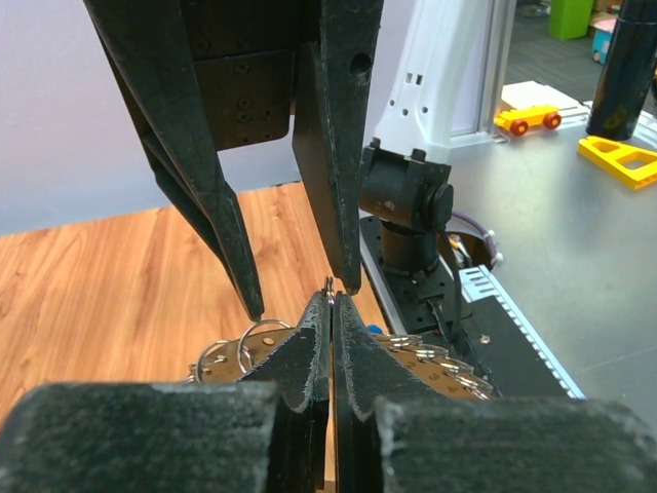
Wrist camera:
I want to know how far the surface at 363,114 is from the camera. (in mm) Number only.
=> 149
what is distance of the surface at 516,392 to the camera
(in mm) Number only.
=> 374
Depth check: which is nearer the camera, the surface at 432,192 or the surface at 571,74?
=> surface at 432,192
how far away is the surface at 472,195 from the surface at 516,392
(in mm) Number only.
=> 314
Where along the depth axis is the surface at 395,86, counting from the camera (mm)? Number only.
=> 403
